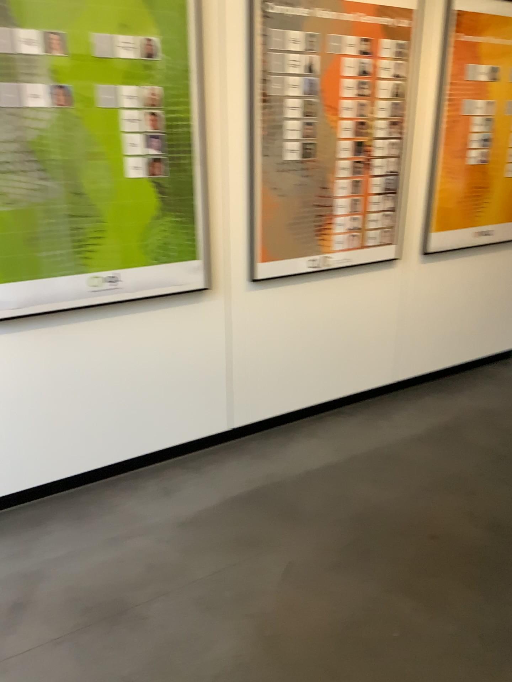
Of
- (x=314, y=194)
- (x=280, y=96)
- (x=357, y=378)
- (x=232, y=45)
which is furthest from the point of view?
(x=357, y=378)

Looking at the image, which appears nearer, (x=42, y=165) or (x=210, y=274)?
(x=42, y=165)

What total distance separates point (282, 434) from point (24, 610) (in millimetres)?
1486

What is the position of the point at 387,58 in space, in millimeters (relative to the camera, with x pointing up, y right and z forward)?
(1285, 615, 2654)

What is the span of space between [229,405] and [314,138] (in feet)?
4.39

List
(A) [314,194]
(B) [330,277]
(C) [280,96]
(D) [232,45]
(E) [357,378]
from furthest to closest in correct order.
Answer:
(E) [357,378]
(B) [330,277]
(A) [314,194]
(C) [280,96]
(D) [232,45]

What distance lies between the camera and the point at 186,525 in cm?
233

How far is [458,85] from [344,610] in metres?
2.54

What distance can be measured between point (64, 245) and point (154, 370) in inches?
27.7

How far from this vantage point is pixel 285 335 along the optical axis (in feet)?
9.48

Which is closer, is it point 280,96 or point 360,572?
point 360,572

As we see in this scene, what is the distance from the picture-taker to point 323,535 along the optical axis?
2.26 m

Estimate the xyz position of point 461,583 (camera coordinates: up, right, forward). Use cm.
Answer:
(-89, 73, 202)

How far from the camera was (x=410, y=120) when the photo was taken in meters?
2.85

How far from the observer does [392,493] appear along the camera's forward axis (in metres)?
2.52

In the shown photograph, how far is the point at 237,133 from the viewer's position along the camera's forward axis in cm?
243

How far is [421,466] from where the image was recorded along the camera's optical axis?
2.72m

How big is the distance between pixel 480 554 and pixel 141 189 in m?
1.93

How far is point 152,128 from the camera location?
86.7 inches

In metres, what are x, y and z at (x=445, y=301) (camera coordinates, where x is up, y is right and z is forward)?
(0.19, 1.14, 3.39)

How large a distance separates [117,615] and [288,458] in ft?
3.75

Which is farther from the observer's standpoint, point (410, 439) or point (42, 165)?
point (410, 439)

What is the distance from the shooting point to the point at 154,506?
244cm
